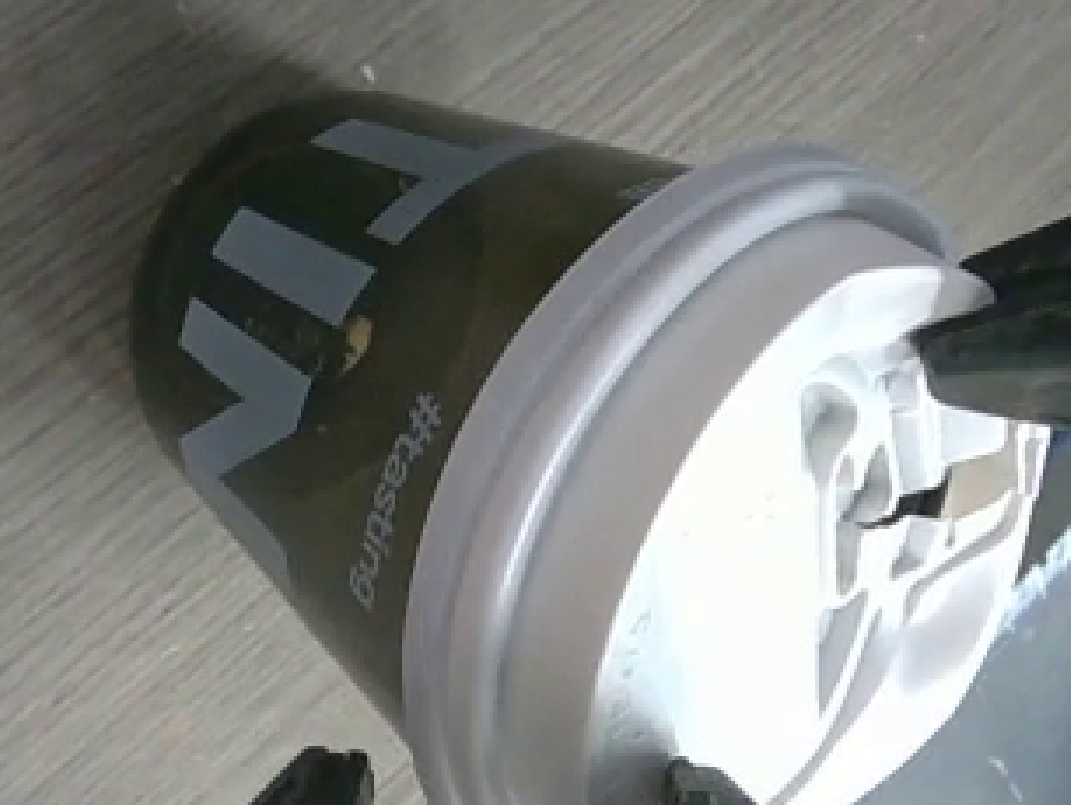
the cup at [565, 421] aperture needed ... 8.0 cm
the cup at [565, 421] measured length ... 11.5 cm
